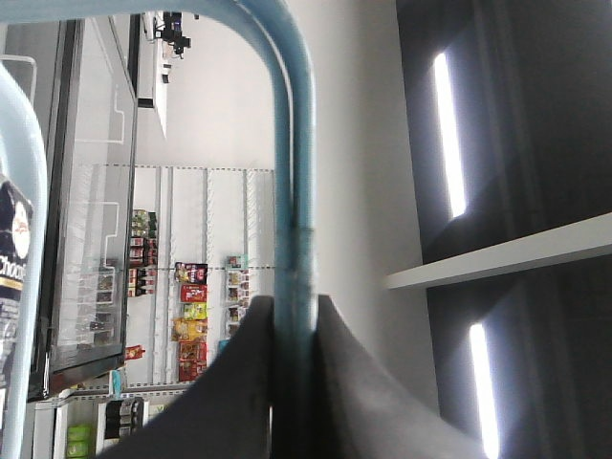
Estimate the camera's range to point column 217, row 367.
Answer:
The camera sees point column 217, row 367 at a depth of 0.084m.
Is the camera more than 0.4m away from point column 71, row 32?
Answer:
yes
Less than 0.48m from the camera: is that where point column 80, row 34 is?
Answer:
no
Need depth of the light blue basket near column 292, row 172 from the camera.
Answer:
The light blue basket near column 292, row 172 appears at a camera distance of 0.104m.
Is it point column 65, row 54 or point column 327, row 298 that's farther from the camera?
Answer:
As for point column 65, row 54 and point column 327, row 298, the farther away is point column 65, row 54.
